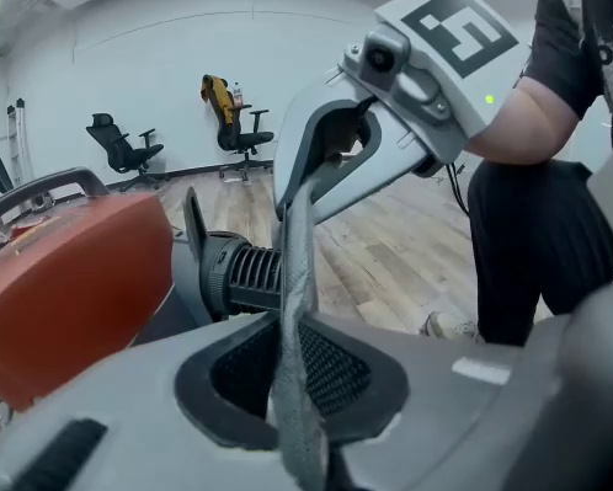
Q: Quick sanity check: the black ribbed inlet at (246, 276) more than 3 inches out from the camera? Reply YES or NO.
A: YES
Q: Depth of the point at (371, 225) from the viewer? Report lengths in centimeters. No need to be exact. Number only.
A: 104
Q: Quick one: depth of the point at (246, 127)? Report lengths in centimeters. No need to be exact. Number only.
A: 204
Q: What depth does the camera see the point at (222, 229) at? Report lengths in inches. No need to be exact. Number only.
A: 38
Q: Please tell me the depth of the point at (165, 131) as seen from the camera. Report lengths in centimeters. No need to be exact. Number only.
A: 172
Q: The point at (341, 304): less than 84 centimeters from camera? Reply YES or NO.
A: YES
